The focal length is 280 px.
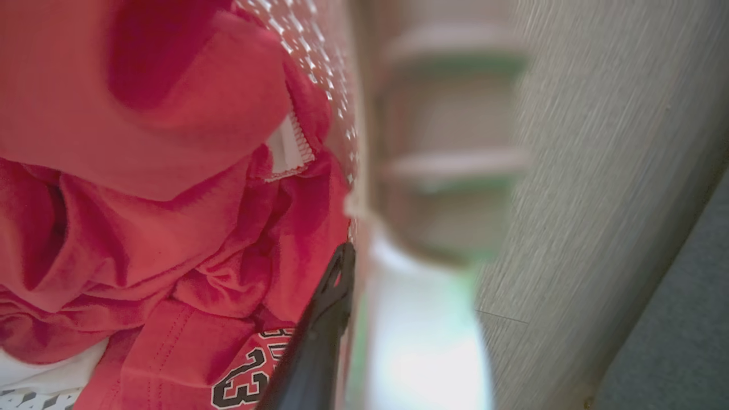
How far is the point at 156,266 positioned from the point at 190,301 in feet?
0.086

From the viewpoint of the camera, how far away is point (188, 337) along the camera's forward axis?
131mm

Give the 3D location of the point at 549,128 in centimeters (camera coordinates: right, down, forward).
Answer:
(10.3, -4.1, 15.4)

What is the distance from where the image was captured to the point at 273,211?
0.136 m

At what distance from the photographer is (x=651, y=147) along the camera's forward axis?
14.9cm

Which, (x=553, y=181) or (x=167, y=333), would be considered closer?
(x=167, y=333)

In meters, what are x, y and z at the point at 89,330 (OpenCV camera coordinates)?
(-0.136, 0.063, 0.133)

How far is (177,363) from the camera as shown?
128mm

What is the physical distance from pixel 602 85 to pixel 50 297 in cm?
27.2

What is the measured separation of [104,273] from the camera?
0.115m

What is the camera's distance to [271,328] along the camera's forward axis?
0.484 feet

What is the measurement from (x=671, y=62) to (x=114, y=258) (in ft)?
0.929

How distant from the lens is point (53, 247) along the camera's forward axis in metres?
0.108

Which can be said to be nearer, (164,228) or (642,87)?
(164,228)

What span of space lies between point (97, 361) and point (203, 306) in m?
0.071

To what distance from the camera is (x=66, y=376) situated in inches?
5.19

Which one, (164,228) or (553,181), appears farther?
(553,181)

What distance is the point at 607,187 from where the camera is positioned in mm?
158

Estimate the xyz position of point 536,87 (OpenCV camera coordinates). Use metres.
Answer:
(0.094, -0.062, 0.151)
